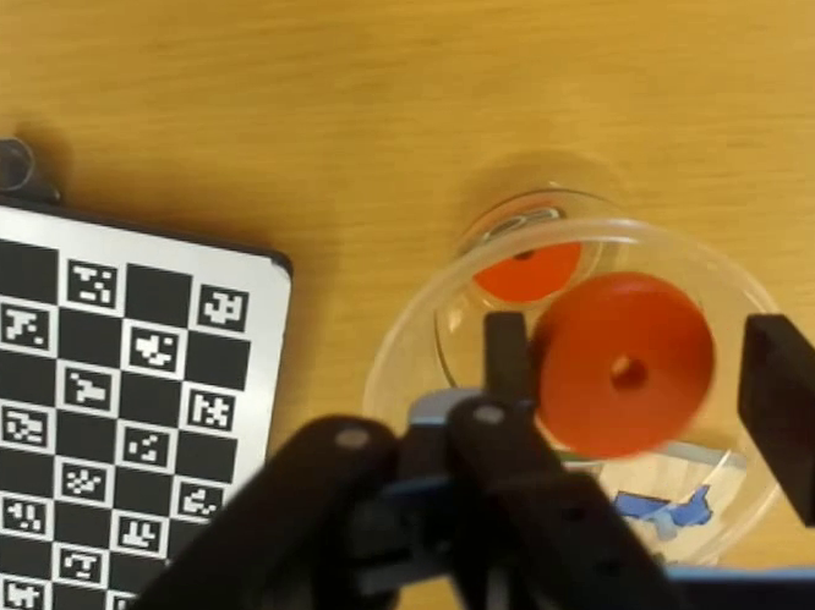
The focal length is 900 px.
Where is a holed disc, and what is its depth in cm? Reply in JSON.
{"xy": [619, 329], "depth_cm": 16.7}
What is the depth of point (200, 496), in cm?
31.4
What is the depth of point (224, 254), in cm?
27.2
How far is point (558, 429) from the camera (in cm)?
17.3
